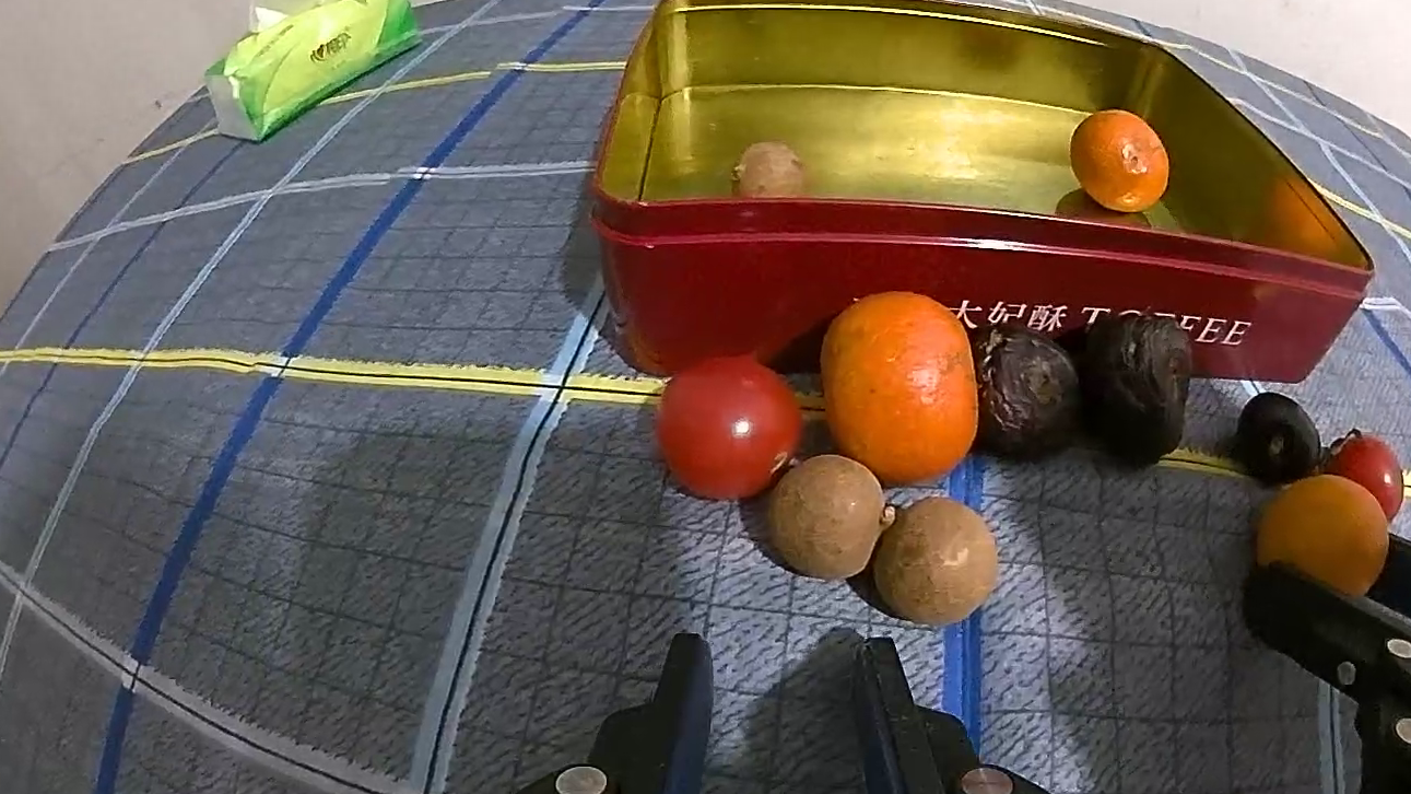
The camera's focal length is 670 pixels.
Asked to hand over the right-hand one of the two as seen in the picture, which would you give, the green tissue pack or the small dark fruit at 1026,384?
The small dark fruit.
If you swept your eyes up from the bottom edge of the picture, which of the small dark fruit at 1026,384 or the small brown fruit at 936,567 would you come to first?
The small brown fruit.
In a Ken Burns effect going from the small dark fruit at 1026,384 to the green tissue pack, does the view drift left or right?
Left.
If the camera moved only as far as the small brown fruit at 936,567 is away, would it still fall short of the green tissue pack?
Yes.
If a horizontal line sweeps down the photo from its top edge, which would it touch first, the green tissue pack or the small dark fruit at 1026,384?
The green tissue pack.
